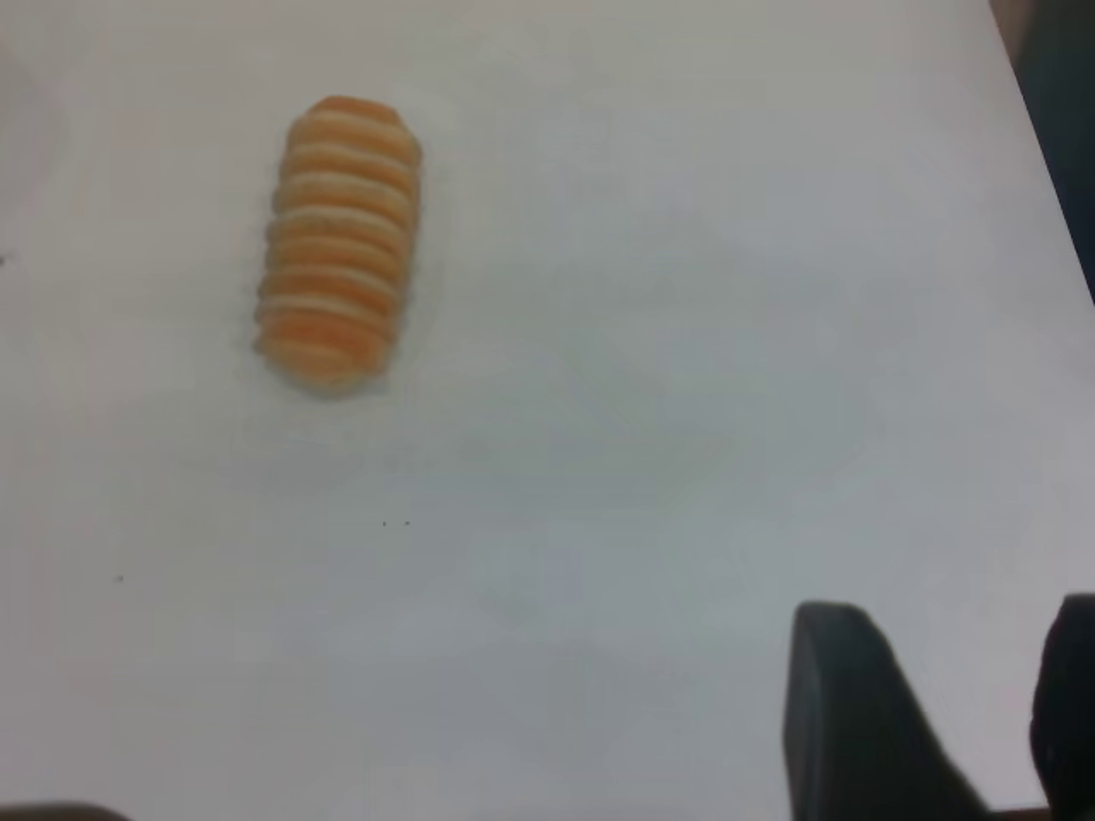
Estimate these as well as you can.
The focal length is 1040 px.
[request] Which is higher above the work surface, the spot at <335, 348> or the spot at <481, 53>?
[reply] The spot at <335, 348>.
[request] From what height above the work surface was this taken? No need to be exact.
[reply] 42 cm.
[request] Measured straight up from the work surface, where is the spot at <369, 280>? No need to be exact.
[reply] 4 cm.
